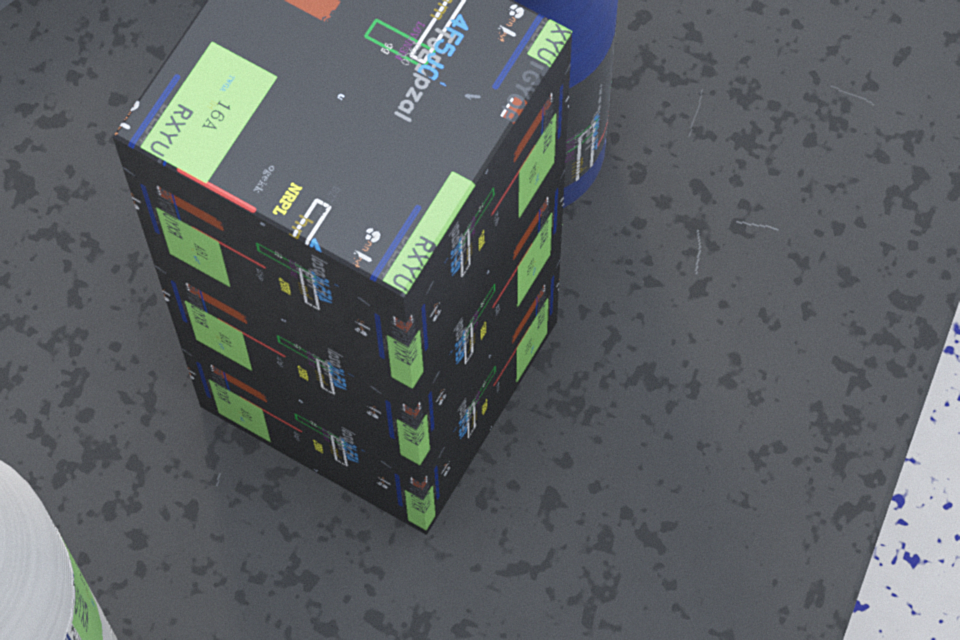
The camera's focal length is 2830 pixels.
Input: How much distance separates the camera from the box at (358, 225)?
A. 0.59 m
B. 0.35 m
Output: A. 0.59 m
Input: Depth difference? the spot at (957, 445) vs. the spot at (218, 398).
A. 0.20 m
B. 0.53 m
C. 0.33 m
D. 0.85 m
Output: D. 0.85 m
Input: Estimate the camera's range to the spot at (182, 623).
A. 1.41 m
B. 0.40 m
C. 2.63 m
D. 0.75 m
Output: D. 0.75 m
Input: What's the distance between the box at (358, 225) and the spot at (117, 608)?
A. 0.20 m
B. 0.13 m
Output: A. 0.20 m
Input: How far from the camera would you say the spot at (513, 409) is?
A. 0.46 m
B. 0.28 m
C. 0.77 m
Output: C. 0.77 m
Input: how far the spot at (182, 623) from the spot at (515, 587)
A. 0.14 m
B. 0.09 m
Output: B. 0.09 m
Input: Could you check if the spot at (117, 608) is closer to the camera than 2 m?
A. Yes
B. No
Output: A. Yes
